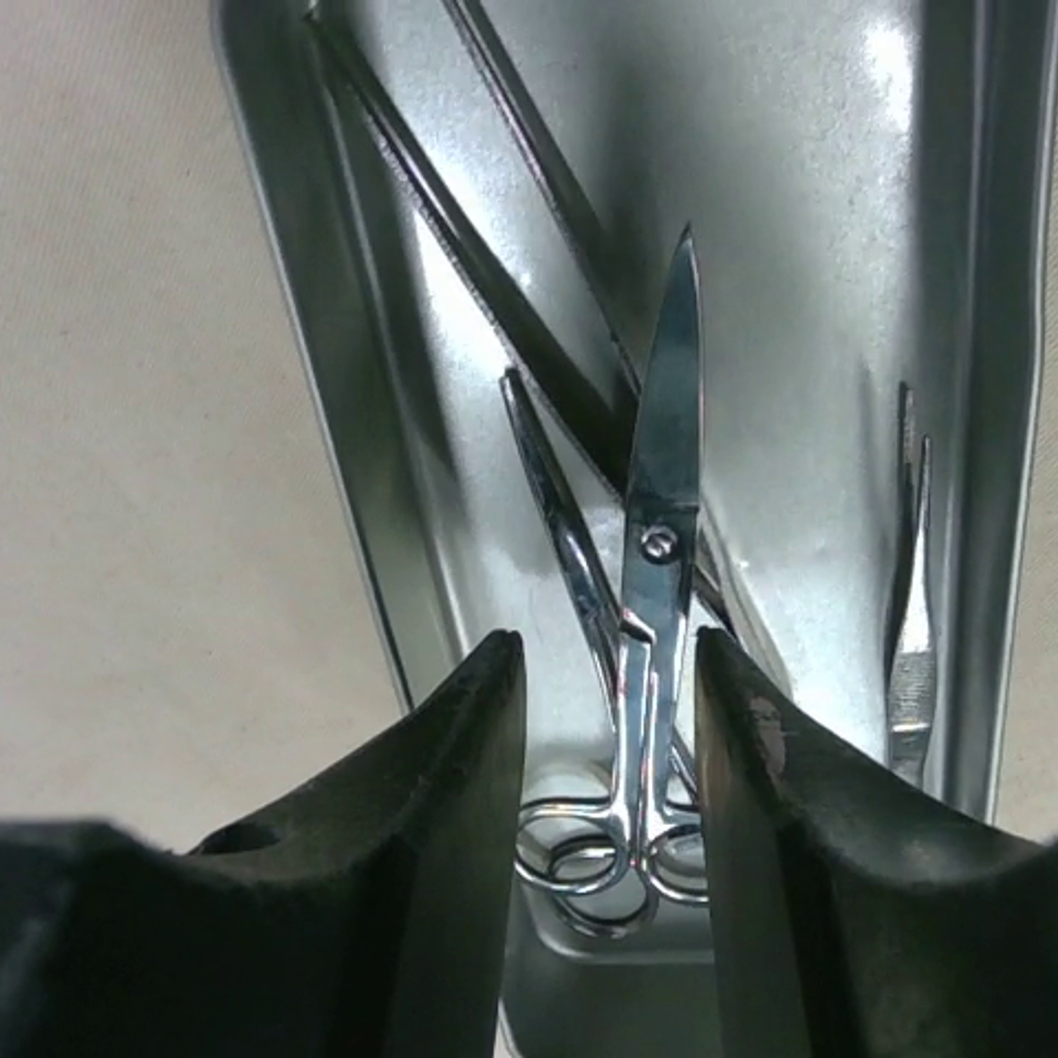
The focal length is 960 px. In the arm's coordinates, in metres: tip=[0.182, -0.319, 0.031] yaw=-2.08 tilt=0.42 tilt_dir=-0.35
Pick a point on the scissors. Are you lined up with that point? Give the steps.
Scissors: at (627, 832)
Going straight down, the gripper lands at: (613, 604)
Gap right in the image: about 0.002 m
Gap up in the image: about -0.055 m
Image right, in the arm's axes = (cos(yaw), sin(yaw)) = (cos(-2.08), sin(-2.08)) = (-0.487, -0.873)
Image up, in the arm's axes = (-sin(yaw), cos(yaw)) = (0.873, -0.487)
Move = gap right * image right + gap up * image up = 0.002 * (-0.487, -0.873) + (-0.055) * (0.873, -0.487) = (-0.049, 0.025) m
New position = tip + move = (0.182, -0.319) + (-0.049, 0.025) = (0.133, -0.294) m
Distance to move = sqrt((-0.049)^2 + 0.025^2) = 0.055 m
Lined up (within 0.02 m)? 0.055 >= 0.02, so no
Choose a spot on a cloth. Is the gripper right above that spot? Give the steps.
Cloth: at (23, 607)
Going straight down, the gripper lands at: (613, 604)
Gap right in the image: about -0.109 m
Gap up in the image: about -0.007 m
Image right, in the arm's axes = (cos(yaw), sin(yaw)) = (cos(-2.08), sin(-2.08)) = (-0.487, -0.873)
Image up, in the arm's axes = (-sin(yaw), cos(yaw)) = (0.873, -0.487)
Move = gap right * image right + gap up * image up = -0.109 * (-0.487, -0.873) + (-0.007) * (0.873, -0.487) = (0.047, 0.099) m
New position = tip + move = (0.182, -0.319) + (0.047, 0.099) = (0.229, -0.220) m
Distance to move = sqrt(0.047^2 + 0.099^2) = 0.110 m
Lined up (within 0.02 m)? 0.110 >= 0.02, so no
